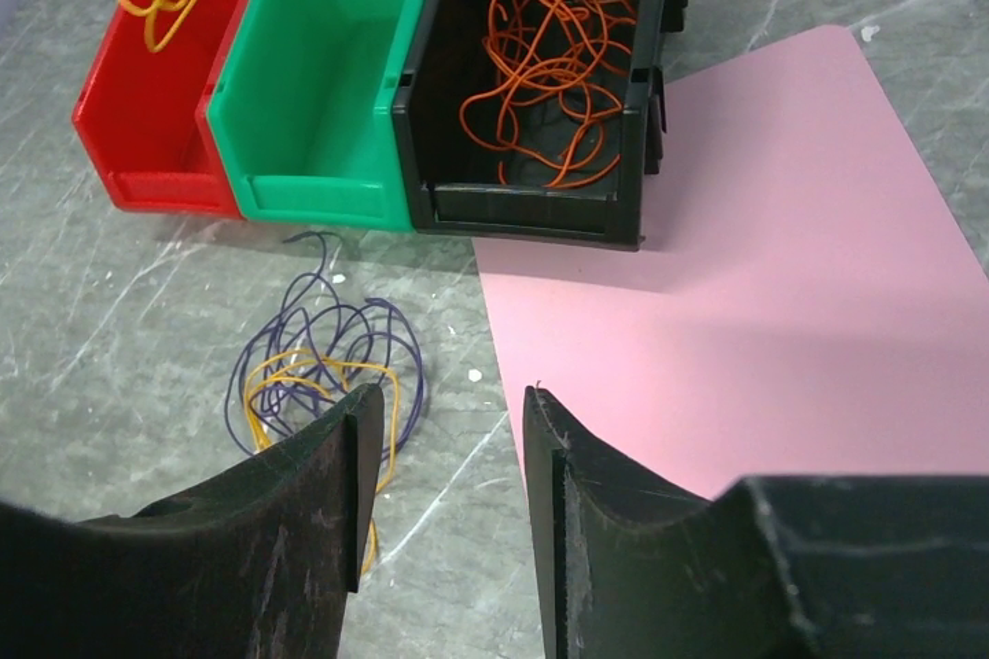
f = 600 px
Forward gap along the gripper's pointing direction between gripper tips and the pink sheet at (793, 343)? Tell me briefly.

8.7cm from the fingertips.

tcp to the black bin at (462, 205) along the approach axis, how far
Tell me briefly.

Still 16.2cm.

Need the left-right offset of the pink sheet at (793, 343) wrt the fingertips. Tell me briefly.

From here, 15.1cm to the right.

